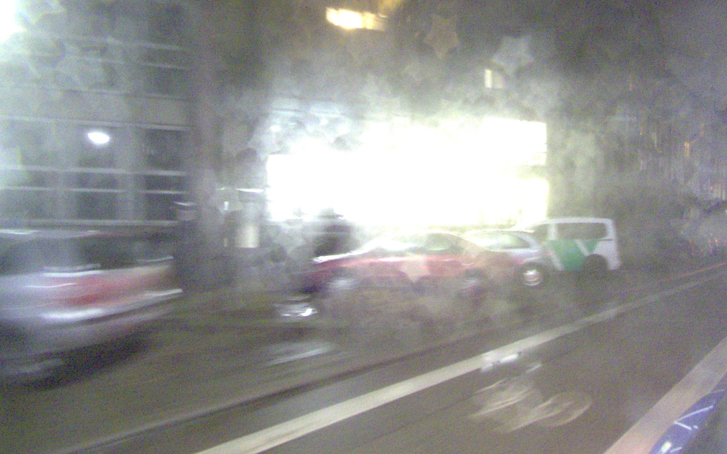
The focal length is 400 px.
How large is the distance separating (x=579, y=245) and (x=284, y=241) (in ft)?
28.5

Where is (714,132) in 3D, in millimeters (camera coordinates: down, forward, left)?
(-12300, 54598, -47650)

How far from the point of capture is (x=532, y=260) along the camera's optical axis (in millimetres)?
9901

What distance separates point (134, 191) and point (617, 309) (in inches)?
571

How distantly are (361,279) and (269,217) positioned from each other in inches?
371

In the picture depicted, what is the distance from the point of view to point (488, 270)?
7951 mm

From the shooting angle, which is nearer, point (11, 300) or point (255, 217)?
point (11, 300)

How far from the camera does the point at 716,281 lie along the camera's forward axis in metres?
11.1

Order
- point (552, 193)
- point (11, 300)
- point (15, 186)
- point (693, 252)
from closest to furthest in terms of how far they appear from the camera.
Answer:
point (11, 300)
point (15, 186)
point (693, 252)
point (552, 193)

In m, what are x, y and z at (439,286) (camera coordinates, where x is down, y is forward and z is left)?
(1.14, 7.99, -1.49)

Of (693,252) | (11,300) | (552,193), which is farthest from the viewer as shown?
(552,193)

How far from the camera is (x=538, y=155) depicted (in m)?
26.7

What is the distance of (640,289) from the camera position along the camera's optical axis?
32.5 ft

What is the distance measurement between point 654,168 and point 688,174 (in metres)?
13.0

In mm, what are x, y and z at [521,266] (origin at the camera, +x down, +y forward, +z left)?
(939, 10004, -3916)

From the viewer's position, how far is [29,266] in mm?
3660

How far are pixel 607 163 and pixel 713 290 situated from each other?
25053 millimetres

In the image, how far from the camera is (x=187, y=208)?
35.9 ft

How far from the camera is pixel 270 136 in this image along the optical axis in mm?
16575

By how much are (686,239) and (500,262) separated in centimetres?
1362

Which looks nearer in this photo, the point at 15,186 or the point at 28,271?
the point at 28,271

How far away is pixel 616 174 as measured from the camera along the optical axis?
32.5 meters

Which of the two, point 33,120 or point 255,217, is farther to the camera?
point 255,217
